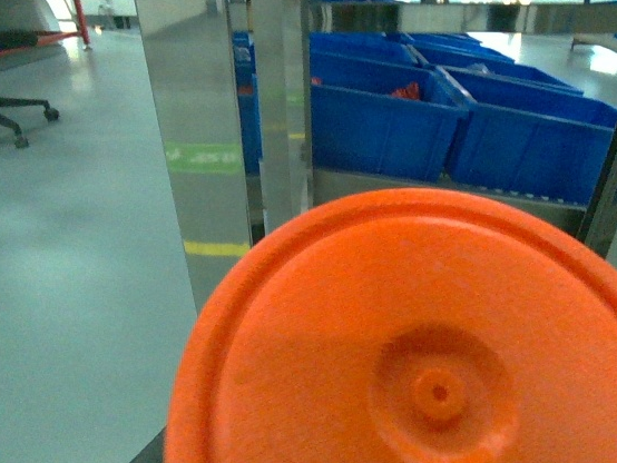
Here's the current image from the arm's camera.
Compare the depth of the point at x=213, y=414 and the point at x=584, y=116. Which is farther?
the point at x=584, y=116

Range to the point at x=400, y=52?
55.7 inches

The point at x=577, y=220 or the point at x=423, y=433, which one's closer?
the point at x=423, y=433

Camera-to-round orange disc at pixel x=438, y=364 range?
2.9 inches

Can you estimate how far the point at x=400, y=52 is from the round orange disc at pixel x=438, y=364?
58.9 inches

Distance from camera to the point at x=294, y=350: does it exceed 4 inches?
nope

